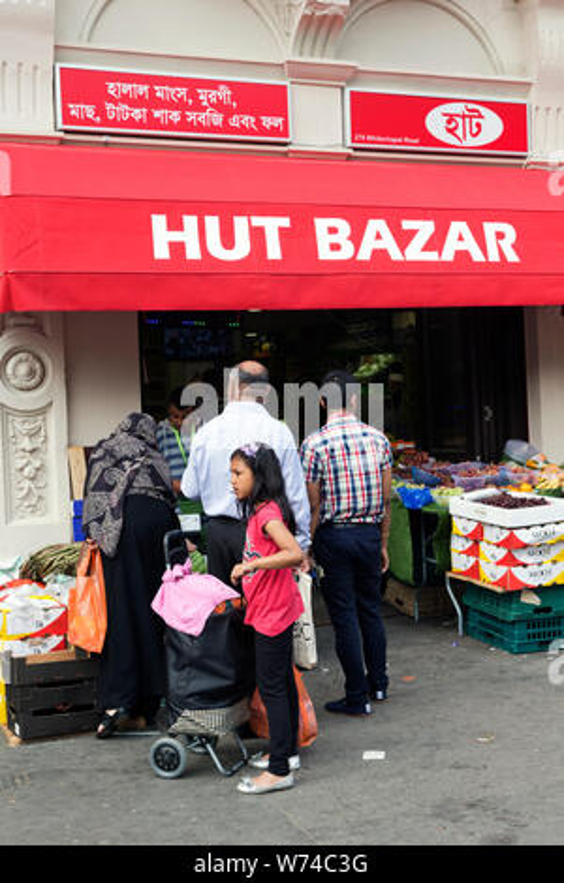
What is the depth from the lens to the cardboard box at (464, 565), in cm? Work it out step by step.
Edge pixels: (451, 552), (478, 578)
Real size across the line of sight: about 27.6 cm
Size in the image = sqrt((478 - 451)^2 + (578 - 552)^2) = 37 px
Focal length: about 990 px
Distance = focal length * real size / size in the image = 990 * 27.6 / 37 = 738.5 cm
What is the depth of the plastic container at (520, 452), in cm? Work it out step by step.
Edge pixels: (503, 453), (538, 453)
Real size across the line of sight: about 33.4 cm
Size in the image = 538 - 503 = 35 px
Distance = focal length * real size / size in the image = 990 * 33.4 / 35 = 944.7 cm
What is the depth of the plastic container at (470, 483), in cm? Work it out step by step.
Edge pixels: (455, 485), (487, 484)
Real size across the line of sight: about 26.3 cm
Size in the image = sqrt((487 - 455)^2 + (485 - 484)^2) = 32 px
Distance = focal length * real size / size in the image = 990 * 26.3 / 32 = 813.7 cm
